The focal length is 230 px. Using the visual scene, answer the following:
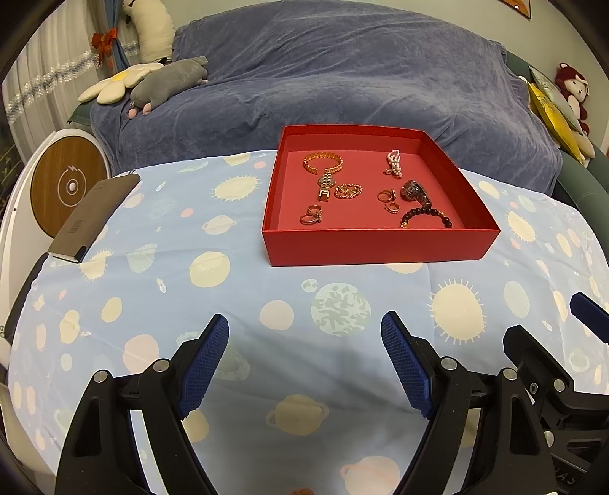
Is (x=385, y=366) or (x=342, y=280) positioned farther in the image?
(x=342, y=280)

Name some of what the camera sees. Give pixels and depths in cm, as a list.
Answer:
- red box (377, 244): 20.0 cm

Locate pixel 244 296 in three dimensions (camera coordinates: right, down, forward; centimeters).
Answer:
(-5.6, 3.7, 20.9)

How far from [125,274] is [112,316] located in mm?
57

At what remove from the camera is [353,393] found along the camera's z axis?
15.4cm

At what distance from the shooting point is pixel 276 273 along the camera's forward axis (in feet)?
0.73

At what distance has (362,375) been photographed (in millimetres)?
163

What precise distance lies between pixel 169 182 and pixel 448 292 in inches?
16.87

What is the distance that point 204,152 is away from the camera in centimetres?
77.2

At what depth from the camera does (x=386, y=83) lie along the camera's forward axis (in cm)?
70.7

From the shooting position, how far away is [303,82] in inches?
28.15

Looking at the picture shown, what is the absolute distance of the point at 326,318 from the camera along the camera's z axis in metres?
0.19

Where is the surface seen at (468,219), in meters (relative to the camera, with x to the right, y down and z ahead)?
(0.201, -0.045, 0.239)

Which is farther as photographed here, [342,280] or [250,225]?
[250,225]

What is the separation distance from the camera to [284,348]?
7.03 inches

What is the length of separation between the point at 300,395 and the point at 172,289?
16.2 cm

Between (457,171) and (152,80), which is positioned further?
(152,80)

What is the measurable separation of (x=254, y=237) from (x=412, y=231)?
16.2 cm
